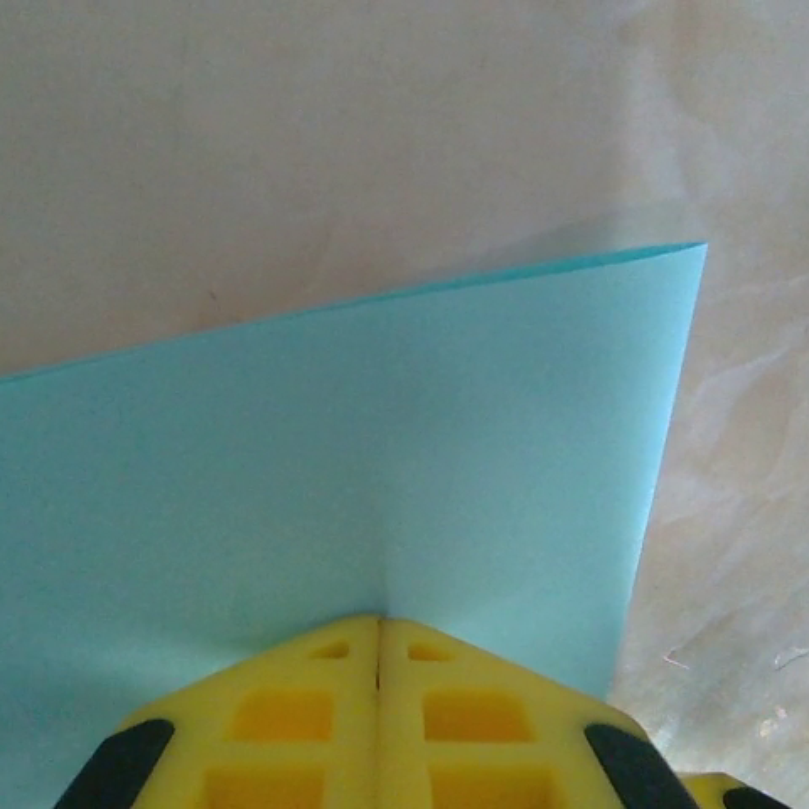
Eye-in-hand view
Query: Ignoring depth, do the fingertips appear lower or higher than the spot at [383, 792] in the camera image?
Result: Higher.
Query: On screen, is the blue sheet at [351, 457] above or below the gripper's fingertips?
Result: Above.
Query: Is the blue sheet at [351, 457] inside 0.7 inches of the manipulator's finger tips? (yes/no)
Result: No.
